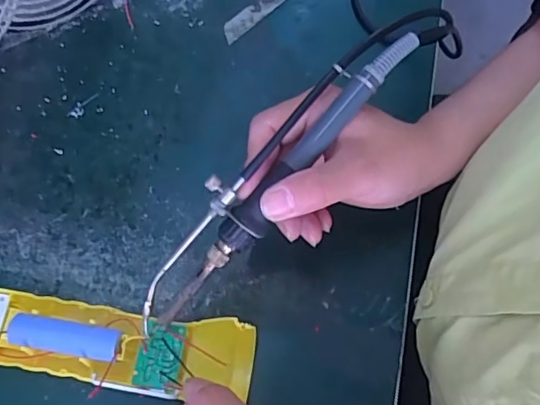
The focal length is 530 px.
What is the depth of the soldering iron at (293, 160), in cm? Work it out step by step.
Edges: (143, 308), (453, 19)
Physical span across the view ≈ 22.3 cm
Apparent span = √((453 − 143)² + (308 − 19)²) = 424 px
Depth = focal length × physical span / apparent span = 530 × 22.3 / 424 = 27.9 cm
